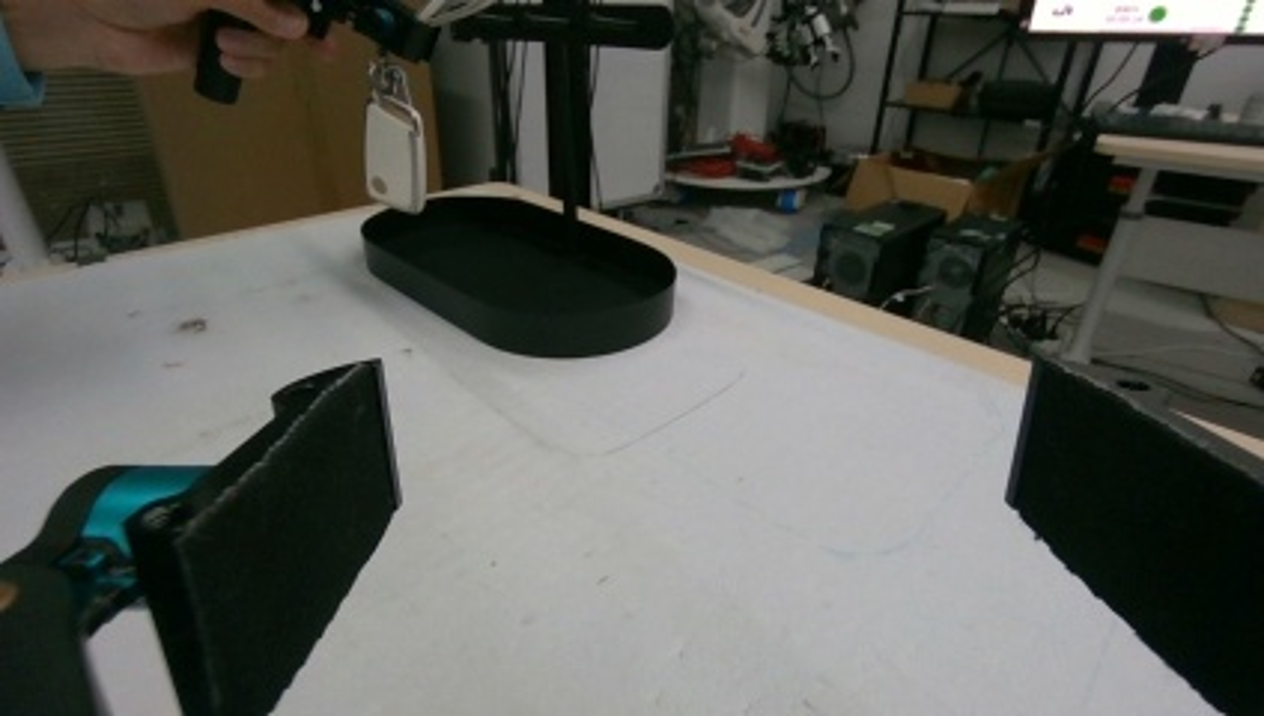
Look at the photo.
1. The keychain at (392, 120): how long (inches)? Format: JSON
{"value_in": 3.3}
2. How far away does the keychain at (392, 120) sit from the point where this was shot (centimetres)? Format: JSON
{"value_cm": 38.6}
